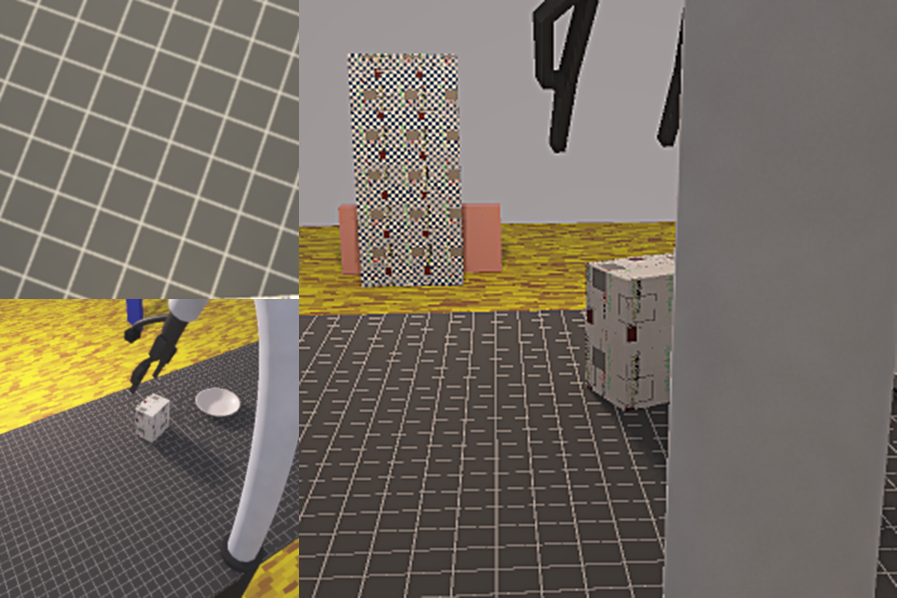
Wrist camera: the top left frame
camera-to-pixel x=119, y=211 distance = 30.0 centimeters
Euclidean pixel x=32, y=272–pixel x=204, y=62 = 13.7 centimeters
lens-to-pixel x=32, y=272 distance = 28.8 centimeters
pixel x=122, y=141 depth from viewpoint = 30.9 centimeters
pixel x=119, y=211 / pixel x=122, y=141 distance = 3.5 centimeters
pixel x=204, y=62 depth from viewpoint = 32.4 centimeters
